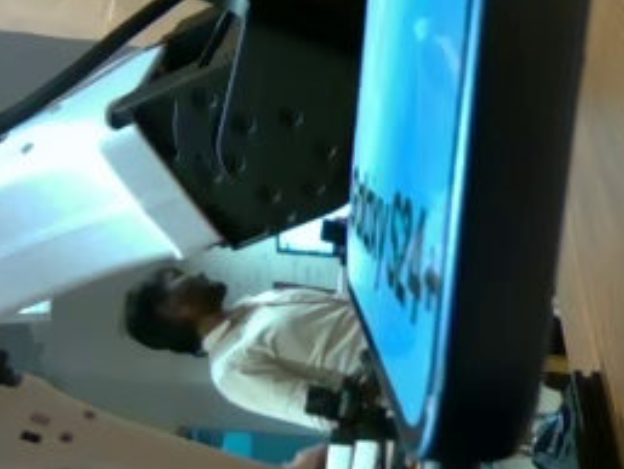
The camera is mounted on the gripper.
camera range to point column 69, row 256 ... 28.1 cm
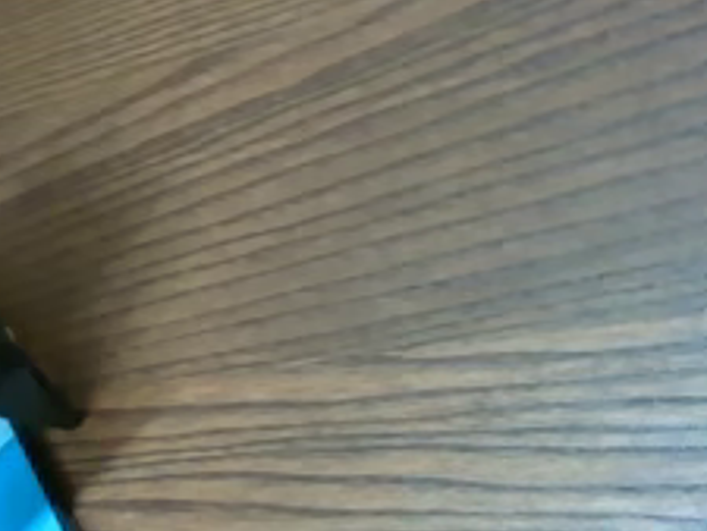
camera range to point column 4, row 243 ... 37.7 cm
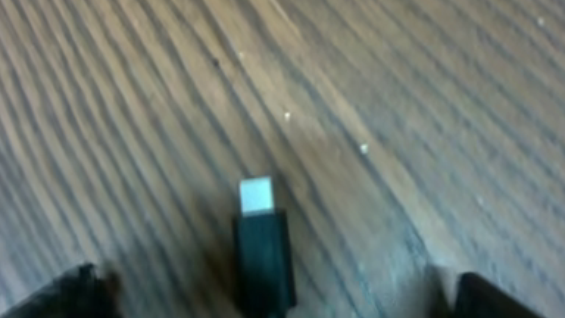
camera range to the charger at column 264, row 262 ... 10.0 cm
